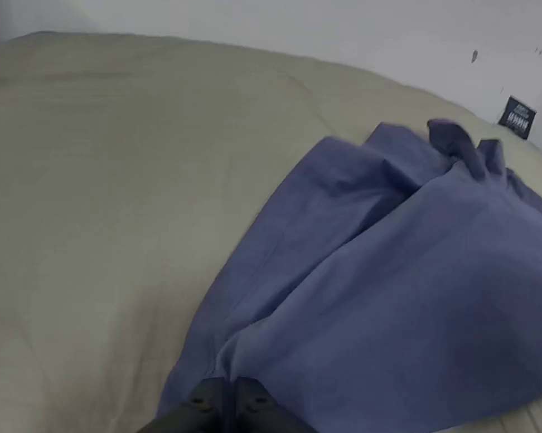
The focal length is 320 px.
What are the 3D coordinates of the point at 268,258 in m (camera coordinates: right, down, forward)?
(-0.001, 0.023, 0.171)

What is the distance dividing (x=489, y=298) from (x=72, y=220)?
0.921 ft

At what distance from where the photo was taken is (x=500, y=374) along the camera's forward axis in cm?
14.3

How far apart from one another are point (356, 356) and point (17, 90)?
1.636ft

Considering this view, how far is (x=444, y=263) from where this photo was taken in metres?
0.189

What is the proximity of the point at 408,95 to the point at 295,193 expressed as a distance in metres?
0.662

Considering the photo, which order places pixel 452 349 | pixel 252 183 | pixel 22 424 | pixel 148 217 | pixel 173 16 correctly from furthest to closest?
1. pixel 173 16
2. pixel 252 183
3. pixel 148 217
4. pixel 452 349
5. pixel 22 424

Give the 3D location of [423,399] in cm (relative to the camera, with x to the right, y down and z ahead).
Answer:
(8.0, 8.9, 13.1)

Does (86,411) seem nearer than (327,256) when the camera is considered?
Yes

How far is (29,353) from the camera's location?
110mm

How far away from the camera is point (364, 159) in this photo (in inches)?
9.17

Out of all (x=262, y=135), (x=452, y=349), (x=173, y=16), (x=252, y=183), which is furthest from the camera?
(x=173, y=16)

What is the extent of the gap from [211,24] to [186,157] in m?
0.745

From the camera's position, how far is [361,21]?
801 mm

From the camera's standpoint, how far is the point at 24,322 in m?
0.120

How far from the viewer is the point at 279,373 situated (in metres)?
0.121

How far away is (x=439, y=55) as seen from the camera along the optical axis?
85.4 centimetres

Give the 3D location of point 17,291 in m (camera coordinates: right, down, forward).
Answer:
(-0.138, 0.038, 0.131)

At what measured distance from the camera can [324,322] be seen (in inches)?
5.64

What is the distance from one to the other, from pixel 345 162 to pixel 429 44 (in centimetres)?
90.7

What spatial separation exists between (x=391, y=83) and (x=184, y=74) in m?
0.587

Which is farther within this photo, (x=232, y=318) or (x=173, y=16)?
(x=173, y=16)

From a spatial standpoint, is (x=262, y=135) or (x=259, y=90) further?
(x=259, y=90)
